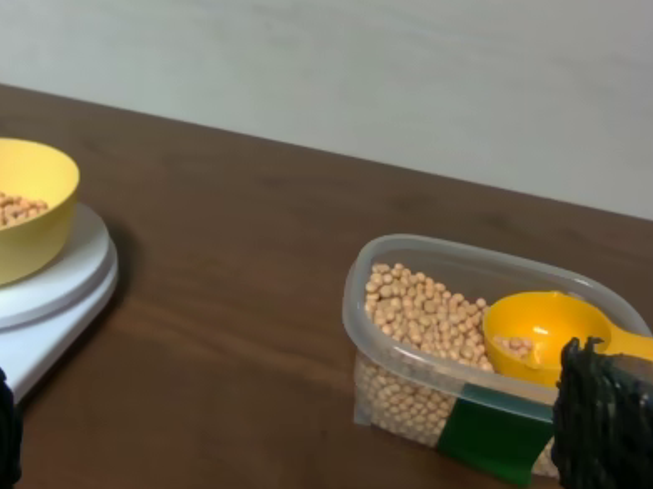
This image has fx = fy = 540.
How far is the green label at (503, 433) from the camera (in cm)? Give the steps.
Physical span ≈ 4.7 cm
Opposite edges: (452, 412), (541, 449)
Span in pixels = √((541 − 452)² + (449 − 412)²) = 96 px
Depth = focal length × physical span ÷ span in pixels = 540 × 4.7 ÷ 96 = 26.4 cm
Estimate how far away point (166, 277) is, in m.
0.39
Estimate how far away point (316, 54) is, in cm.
57.5
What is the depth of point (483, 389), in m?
0.24
